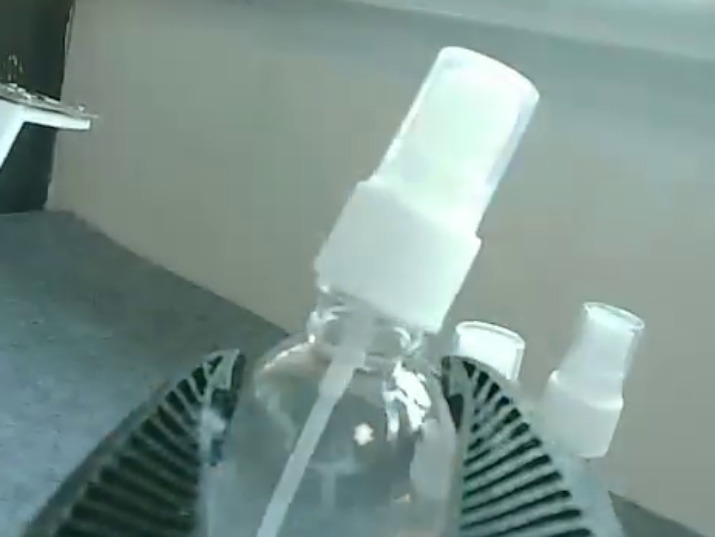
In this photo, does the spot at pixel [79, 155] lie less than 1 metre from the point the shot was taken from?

yep

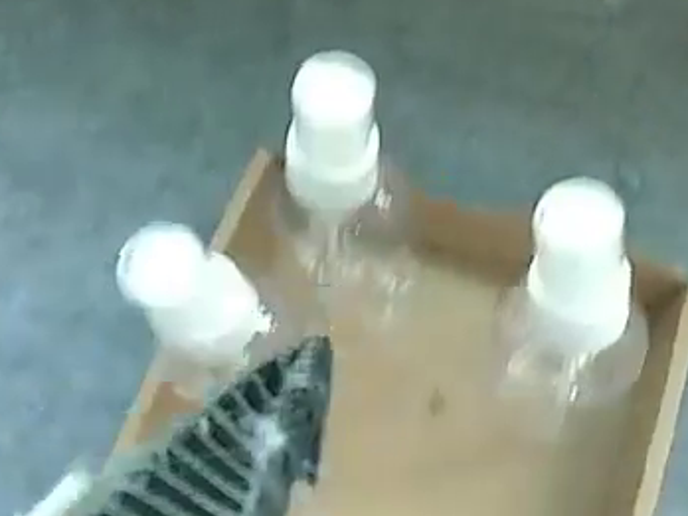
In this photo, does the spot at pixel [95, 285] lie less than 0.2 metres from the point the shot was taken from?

nope

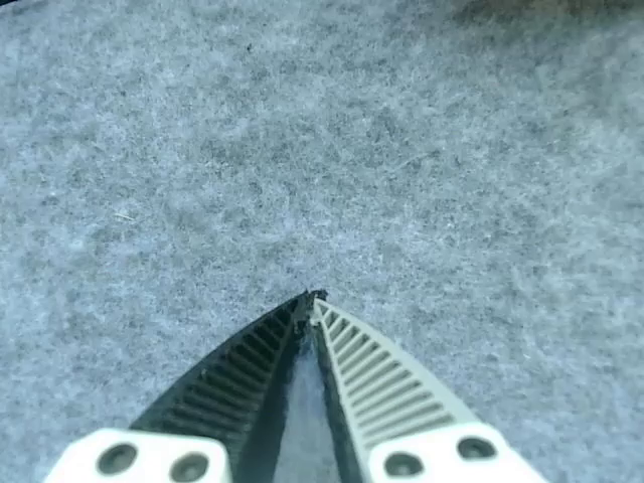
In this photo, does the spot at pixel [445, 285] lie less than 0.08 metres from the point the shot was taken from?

nope

